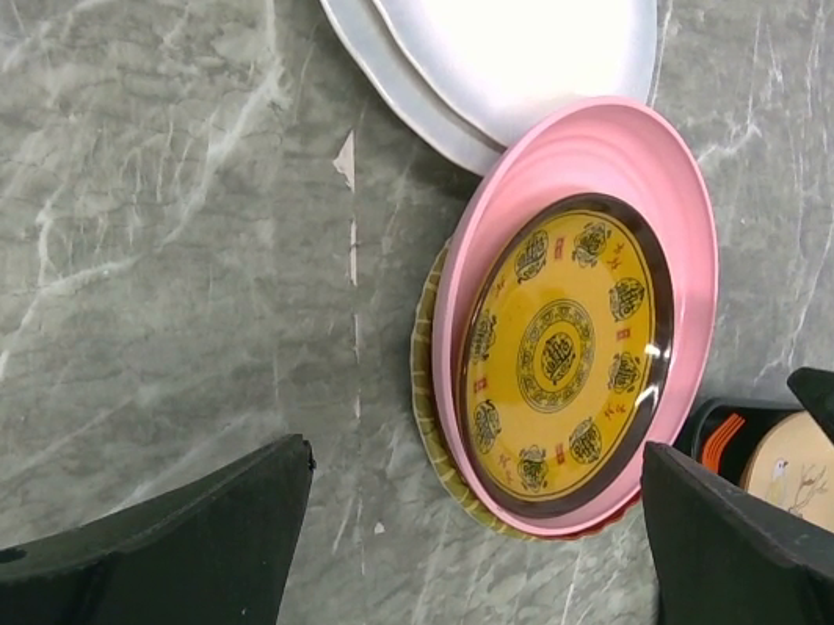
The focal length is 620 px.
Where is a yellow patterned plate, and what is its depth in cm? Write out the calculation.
Pixel: (569, 329)
Edges: (517, 512), (613, 199)
Size in the image = sqrt((613 - 517)**2 + (512 - 199)**2) = 327 px
Real size ~ 14.9 cm
Distance from the camera = focal length * real size / size in the image = 620 * 14.9 / 327 = 28.3 cm
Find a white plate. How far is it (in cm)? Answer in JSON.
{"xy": [361, 30], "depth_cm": 21.8}
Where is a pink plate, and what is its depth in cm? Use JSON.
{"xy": [607, 144], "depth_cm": 27.9}
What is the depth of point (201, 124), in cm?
22.4
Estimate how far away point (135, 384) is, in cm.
21.3
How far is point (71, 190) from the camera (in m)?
0.199
